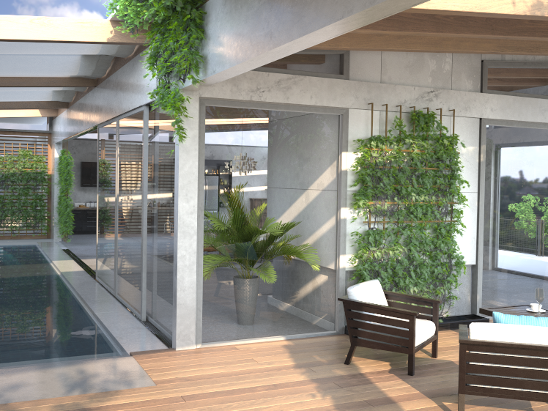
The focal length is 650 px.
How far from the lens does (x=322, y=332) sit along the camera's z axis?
24.9ft

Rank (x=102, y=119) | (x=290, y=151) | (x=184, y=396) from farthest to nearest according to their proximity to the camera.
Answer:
(x=102, y=119)
(x=290, y=151)
(x=184, y=396)

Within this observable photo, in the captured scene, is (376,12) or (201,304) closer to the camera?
(376,12)

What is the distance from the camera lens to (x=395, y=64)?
781 centimetres

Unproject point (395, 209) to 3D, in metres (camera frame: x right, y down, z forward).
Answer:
(1.45, 0.05, 7.70)

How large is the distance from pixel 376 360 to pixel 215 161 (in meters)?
2.65

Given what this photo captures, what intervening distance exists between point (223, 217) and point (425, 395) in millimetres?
2809

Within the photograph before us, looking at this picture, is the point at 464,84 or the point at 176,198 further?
the point at 464,84

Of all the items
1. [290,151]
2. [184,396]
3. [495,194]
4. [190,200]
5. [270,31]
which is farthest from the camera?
[495,194]

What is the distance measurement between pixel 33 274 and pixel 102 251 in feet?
7.76

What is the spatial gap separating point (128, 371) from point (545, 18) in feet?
16.5

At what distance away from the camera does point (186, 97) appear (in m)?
6.53

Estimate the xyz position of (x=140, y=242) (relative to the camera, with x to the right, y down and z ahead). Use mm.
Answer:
(-1719, 480, 8407)

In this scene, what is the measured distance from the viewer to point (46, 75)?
11.2m

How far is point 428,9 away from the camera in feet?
17.2

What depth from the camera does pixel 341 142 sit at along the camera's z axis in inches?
298

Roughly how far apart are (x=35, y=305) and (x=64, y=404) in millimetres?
4709

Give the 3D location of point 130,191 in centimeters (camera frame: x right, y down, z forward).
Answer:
(-196, -19, 896)

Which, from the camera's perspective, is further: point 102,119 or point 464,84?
point 102,119

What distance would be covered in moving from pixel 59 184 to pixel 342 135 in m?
11.6

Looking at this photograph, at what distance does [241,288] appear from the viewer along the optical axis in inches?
281

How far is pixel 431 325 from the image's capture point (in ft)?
21.3

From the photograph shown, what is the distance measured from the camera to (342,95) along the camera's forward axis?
749 centimetres
